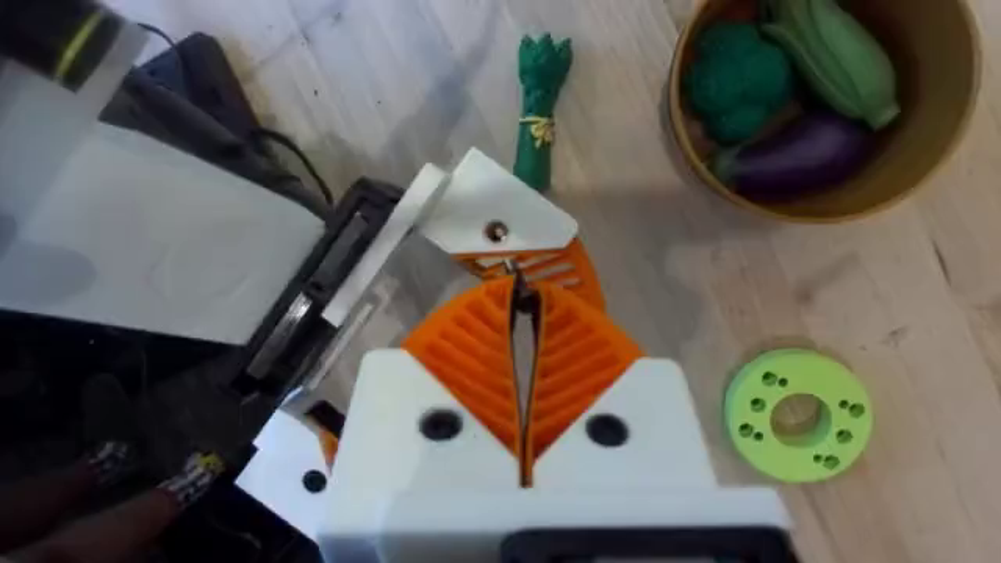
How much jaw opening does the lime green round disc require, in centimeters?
8.9 cm
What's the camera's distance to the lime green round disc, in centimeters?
Maybe 37.3 cm.
